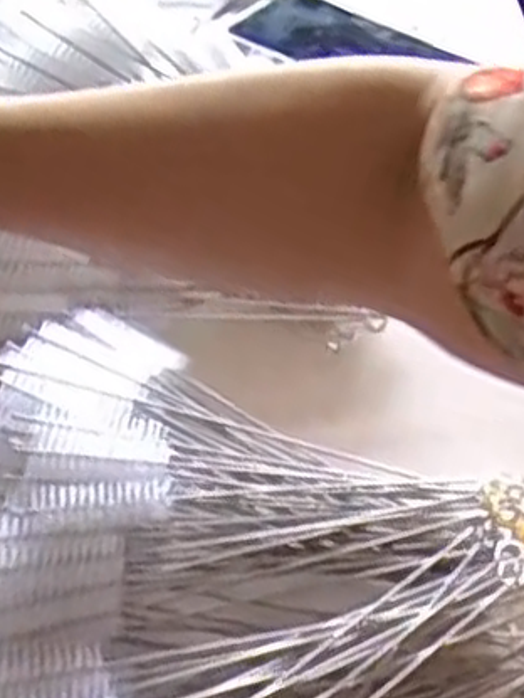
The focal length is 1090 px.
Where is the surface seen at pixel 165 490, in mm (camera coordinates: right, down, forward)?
(-34, 49, 395)

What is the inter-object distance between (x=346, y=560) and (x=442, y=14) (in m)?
0.494

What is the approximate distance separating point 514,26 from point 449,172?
1.607 ft

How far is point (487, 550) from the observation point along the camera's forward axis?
0.410 m

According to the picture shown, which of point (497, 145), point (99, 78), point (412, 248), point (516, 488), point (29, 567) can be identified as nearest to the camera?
point (497, 145)

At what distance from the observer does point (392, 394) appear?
0.489 meters

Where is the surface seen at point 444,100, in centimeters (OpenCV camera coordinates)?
(5.4, -7.3, 31.4)

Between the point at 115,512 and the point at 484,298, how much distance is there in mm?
153

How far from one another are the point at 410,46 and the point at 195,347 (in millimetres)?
292

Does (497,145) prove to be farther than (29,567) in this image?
No

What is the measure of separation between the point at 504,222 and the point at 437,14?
0.535 m

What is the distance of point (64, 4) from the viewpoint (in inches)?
21.34

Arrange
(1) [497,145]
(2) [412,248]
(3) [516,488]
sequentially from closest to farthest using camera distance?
(1) [497,145] < (2) [412,248] < (3) [516,488]

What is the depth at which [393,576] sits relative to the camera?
0.413m

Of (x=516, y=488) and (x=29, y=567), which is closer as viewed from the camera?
(x=29, y=567)

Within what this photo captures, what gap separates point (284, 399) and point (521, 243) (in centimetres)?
23.3

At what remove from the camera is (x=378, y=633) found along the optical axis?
385 millimetres

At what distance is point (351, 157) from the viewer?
0.321 meters

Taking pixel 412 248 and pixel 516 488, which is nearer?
pixel 412 248

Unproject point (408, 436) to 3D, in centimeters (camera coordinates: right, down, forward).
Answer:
(6.4, 3.8, 48.6)

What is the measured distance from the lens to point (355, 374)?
49.9cm

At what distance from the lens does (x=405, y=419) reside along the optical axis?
1.595 ft

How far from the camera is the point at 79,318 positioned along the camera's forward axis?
0.482 m
